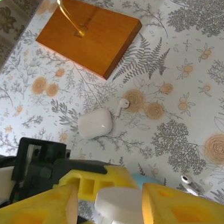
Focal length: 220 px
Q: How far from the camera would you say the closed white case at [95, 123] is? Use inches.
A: 14.1
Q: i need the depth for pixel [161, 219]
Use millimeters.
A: 64
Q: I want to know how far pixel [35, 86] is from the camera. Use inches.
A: 18.5
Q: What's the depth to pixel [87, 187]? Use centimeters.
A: 15.6
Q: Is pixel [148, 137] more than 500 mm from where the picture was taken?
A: No
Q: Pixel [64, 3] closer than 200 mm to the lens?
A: No
